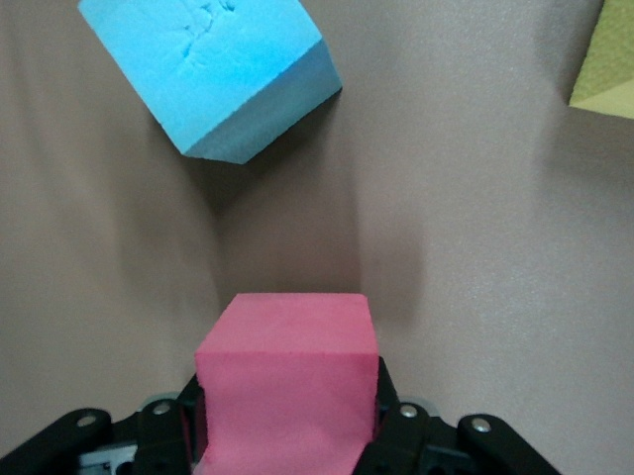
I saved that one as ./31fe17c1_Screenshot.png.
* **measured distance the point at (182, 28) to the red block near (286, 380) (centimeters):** 11.7
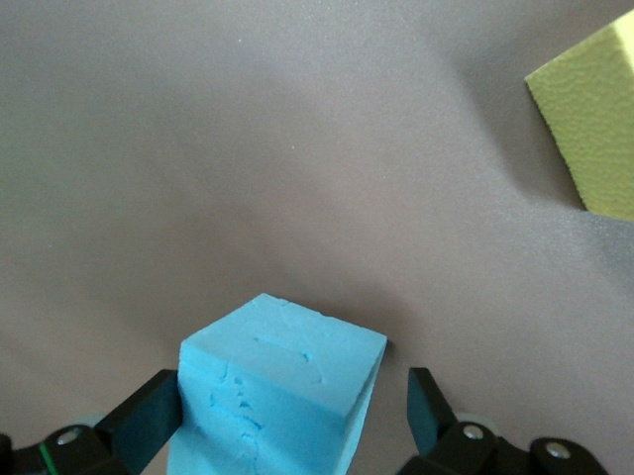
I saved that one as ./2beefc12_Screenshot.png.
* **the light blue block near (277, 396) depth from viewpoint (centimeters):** 12.3
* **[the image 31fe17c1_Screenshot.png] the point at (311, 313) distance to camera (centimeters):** 14.9
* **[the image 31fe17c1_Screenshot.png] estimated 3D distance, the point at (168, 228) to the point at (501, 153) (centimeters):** 16.1
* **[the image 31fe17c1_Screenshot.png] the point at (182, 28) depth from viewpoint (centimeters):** 12.1
